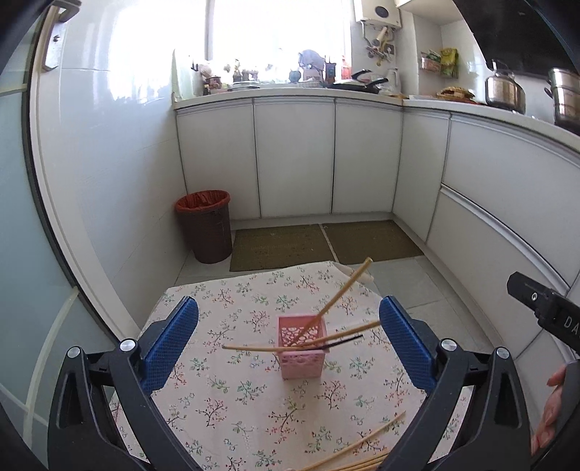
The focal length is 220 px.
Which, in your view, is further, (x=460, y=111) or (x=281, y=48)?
(x=281, y=48)

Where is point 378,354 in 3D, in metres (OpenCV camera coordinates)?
(0.170, 0.227, 0.364)

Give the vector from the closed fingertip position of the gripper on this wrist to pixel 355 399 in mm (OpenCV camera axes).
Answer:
(110, 238, 159)

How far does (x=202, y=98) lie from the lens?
0.862m

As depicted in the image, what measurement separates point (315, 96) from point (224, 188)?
0.669 meters

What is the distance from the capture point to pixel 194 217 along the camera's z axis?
0.896 metres

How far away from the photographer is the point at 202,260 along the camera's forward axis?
1047 mm

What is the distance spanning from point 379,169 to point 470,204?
601 mm

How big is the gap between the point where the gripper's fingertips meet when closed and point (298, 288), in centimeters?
40.2

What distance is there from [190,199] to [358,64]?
1524 mm

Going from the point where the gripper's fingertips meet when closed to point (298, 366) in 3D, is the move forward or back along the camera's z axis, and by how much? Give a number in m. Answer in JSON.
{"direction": "forward", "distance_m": 0.177}

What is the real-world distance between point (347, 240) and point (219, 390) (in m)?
1.025

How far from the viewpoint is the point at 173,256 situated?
0.919 m

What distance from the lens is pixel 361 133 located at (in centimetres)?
104.5

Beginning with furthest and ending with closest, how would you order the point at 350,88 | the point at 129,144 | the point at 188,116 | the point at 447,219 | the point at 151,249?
the point at 350,88, the point at 188,116, the point at 447,219, the point at 151,249, the point at 129,144

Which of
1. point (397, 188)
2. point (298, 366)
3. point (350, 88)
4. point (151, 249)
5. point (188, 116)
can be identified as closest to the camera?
point (298, 366)

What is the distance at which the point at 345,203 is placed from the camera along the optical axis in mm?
1261

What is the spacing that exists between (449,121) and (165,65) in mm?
1275

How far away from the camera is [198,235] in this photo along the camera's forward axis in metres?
0.958

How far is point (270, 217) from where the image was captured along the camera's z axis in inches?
50.12

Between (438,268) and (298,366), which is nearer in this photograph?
(298,366)

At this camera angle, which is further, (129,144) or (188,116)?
(188,116)

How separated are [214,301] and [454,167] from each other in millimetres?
987

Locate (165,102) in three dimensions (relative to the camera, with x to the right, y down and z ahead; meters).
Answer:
(-0.566, -0.610, 0.764)

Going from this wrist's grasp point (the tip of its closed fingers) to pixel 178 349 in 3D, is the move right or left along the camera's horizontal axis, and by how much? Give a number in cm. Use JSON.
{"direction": "left", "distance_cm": 4.9}

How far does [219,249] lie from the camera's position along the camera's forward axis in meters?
1.036

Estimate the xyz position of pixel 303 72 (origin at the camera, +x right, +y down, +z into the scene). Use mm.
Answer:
(98, -1182, 1291)
